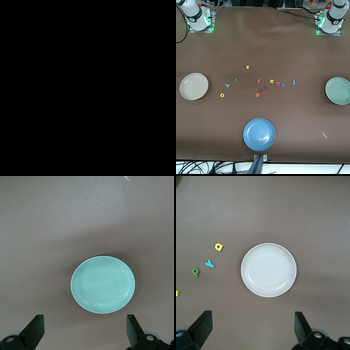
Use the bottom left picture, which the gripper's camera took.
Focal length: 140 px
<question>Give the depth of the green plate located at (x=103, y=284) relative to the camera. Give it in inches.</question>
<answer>17.7</answer>
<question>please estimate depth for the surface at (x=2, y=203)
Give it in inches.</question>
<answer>15.6</answer>
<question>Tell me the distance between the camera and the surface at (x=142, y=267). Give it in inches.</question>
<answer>17.0</answer>
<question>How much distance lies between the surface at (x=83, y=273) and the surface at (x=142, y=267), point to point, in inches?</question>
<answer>7.2</answer>
